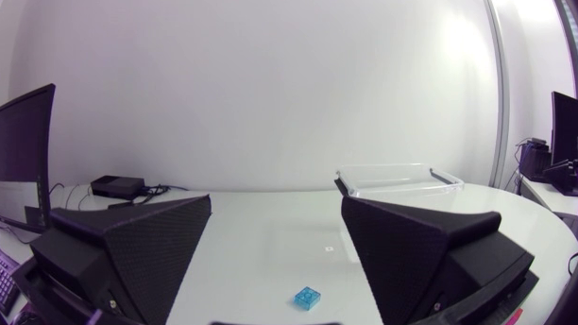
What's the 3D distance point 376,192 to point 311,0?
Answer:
0.74 m
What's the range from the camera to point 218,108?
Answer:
0.73 m
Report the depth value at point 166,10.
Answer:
0.59 m
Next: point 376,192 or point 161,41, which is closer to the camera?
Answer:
point 376,192
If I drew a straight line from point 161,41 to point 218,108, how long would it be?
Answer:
0.38 m
